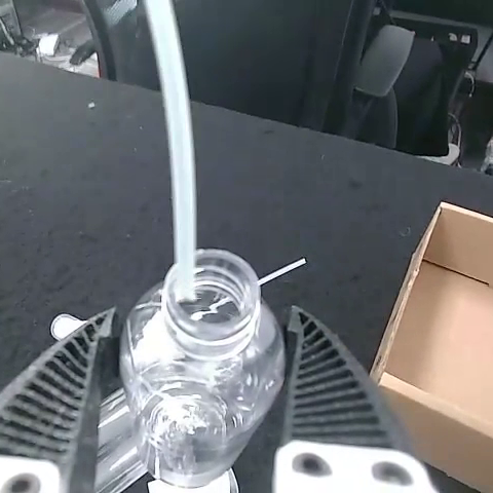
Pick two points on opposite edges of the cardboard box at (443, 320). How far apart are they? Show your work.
Actual size ≈ 16.0 cm
Opposite edges: (443, 203), (443, 470)
Size in pixels = 470 − 203 = 267 px
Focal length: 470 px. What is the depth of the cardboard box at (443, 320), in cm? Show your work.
Depth = focal length × actual size / size in pixels = 470 × 16.0 / 267 = 28.2 cm
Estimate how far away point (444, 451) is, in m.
0.225
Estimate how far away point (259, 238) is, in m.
0.354
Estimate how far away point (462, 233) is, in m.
0.304
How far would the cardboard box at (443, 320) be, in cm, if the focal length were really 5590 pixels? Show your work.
Depth = focal length × actual size / size in pixels = 5590 × 16.0 / 267 = 335.0 cm
